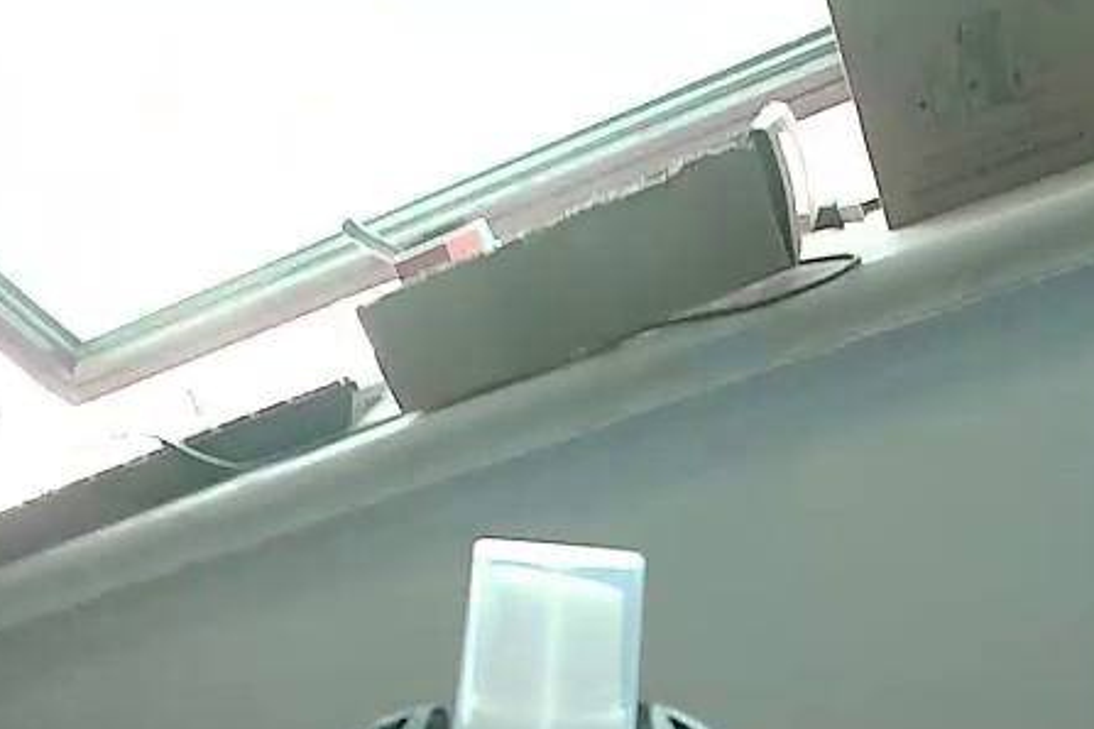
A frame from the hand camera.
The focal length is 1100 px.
Is the long flat grey box at (581, 267) more than 0.03 meters wide, edge to edge? (yes/no)

yes

Measure the brown board at (1070, 47) to the sill at (1021, 236), straight line. (in metres)

Best guess: 0.077 meters.

How long is the long flat grey box at (581, 267) from one end to the other, in metres?

Maybe 0.173 meters.

depth of the long flat grey box at (581, 267)
(in metres)

The depth is 0.417 meters.

